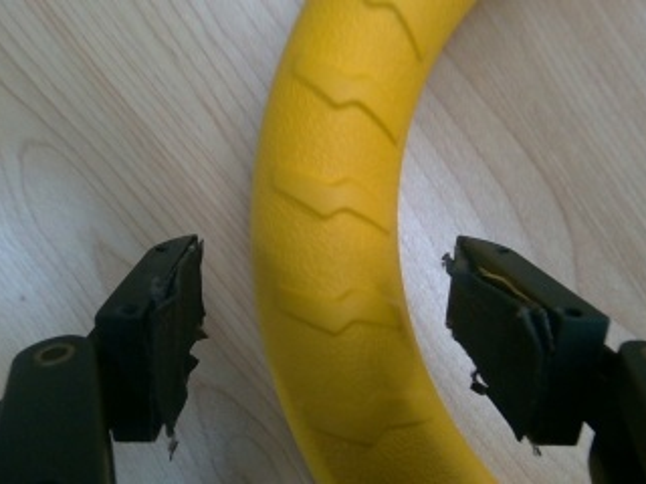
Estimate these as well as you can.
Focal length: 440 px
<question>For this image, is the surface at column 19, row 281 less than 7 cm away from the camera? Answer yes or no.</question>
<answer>No</answer>
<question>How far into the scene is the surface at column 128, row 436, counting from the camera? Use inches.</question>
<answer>2.7 in</answer>
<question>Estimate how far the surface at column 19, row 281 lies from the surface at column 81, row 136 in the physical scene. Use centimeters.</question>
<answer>5.2 cm</answer>
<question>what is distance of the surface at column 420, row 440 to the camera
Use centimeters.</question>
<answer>10.4 cm</answer>
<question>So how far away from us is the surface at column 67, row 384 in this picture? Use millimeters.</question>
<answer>58 mm</answer>
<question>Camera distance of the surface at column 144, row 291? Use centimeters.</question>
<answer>7.3 cm</answer>
